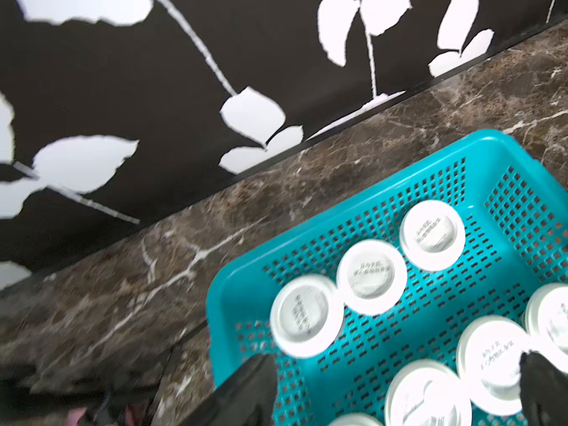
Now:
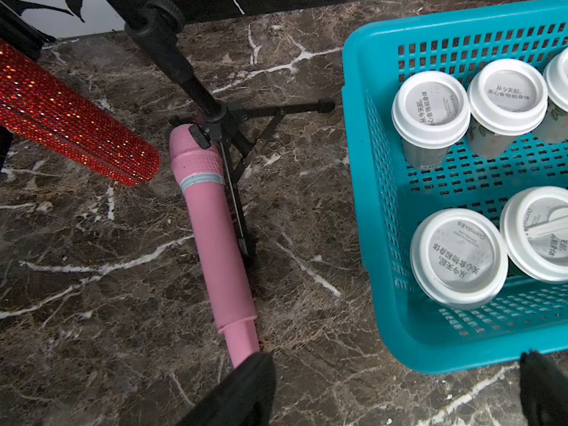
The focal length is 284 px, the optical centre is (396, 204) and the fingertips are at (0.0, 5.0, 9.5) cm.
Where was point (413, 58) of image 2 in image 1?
[281, 266]
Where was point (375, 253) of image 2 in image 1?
out of view
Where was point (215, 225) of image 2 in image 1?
out of view
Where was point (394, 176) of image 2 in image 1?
[300, 366]
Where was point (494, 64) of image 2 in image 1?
[350, 249]
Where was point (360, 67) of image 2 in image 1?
[227, 309]
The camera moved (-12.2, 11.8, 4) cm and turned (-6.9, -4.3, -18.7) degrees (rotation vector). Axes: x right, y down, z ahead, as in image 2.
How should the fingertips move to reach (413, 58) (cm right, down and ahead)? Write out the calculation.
In image 1: (281, 266)
Lens distortion: small, but non-square pixels can throw off triangulation
Depth ≈ 27.1 cm
Right of the camera ≈ 1.7 cm
Down from the camera ≈ -13.1 cm
From the fingertips = (right, down, depth) − fingertips = (1.7, -13.1, 27.1) − (0.0, 5.0, 9.5) = (1.7, -18.1, 17.6) cm
Between the fingers? no
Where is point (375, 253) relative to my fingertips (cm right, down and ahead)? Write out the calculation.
In image 1: out of view, so can't triangulate
Depth ≈ 17.7 cm
Right of the camera ≈ -1.3 cm
Down from the camera ≈ 2.9 cm
From the fingertips = (right, down, depth) − fingertips = (-1.3, 2.9, 17.7) − (0.0, 5.0, 9.5) = (-1.3, -2.1, 8.2) cm
Between the fingers? no
